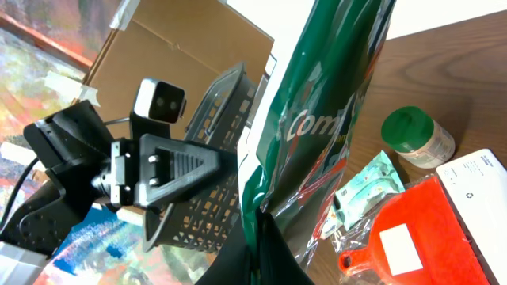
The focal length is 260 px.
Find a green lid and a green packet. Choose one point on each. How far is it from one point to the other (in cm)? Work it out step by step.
Green lid: pixel (407, 126), depth ≈ 36.0 cm
Green packet: pixel (375, 182), depth ≈ 42.7 cm
Gap in the image plane ≈ 9.1 cm
Depth gap = 42.7 − 36.0 = 6.7 cm
Total distance = √(gap in the image plane² + depth gap²) = √(9.1² + 6.7²) = 11.3 cm
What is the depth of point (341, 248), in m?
0.450
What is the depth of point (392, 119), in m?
0.389
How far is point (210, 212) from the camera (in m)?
0.516
